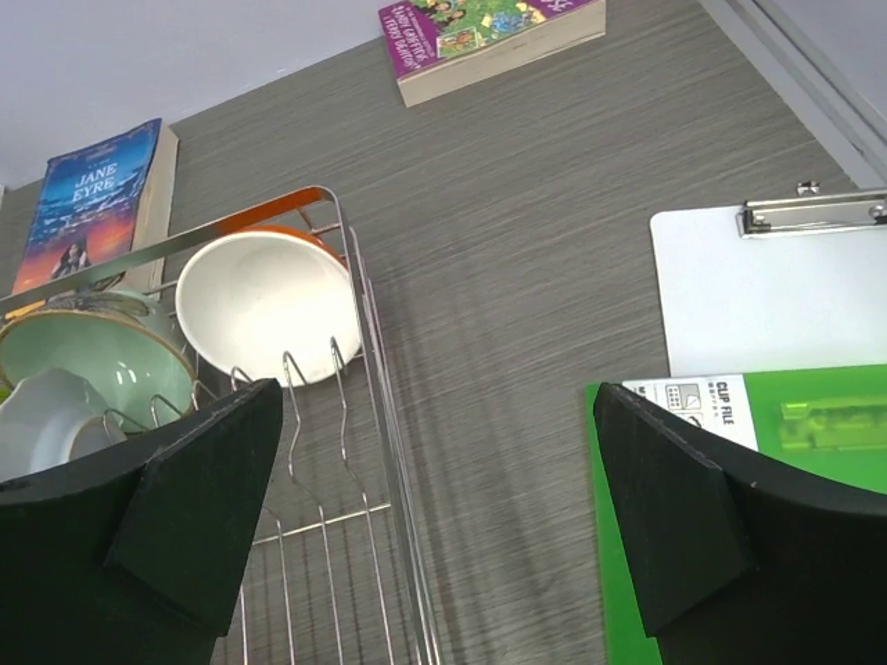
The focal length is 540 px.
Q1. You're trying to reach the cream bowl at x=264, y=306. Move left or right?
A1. To center on the cream bowl, the arm must translate left.

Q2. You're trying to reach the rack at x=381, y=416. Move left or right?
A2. To center on the rack, the arm must translate left.

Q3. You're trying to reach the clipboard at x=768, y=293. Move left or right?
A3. To center on the clipboard, the arm must translate right.

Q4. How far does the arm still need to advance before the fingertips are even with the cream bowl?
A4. The approach-axis offset between the TCP and the cream bowl is 15.5cm.

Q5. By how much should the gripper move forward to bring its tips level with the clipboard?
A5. Depth-wise, along the approach, the clipboard lies in front of the fingers by 16.9cm.

